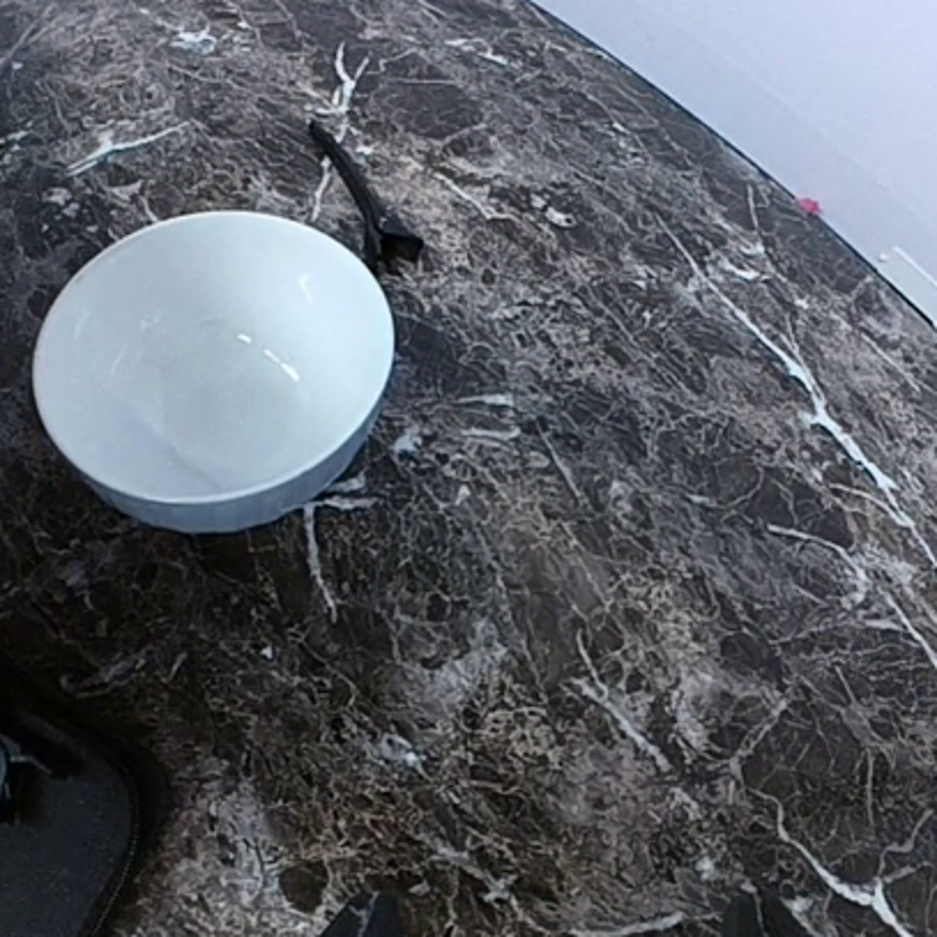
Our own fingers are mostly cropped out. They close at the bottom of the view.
From the hand camera, give the bowl seen at x=217, y=355's vertical offset from the gripper centerline. Report lengths in millimeters. Just the number. Count up as positive.
30
Need the left-right offset of the bowl seen at x=217, y=355 wrt the fingertips. Report lengths in millimeters. Just the number. Count right as positive.
-129
How much farther forward along the tool axis is the bowl seen at x=217, y=355 than the fingertips (millimeters)? Just the number.
210
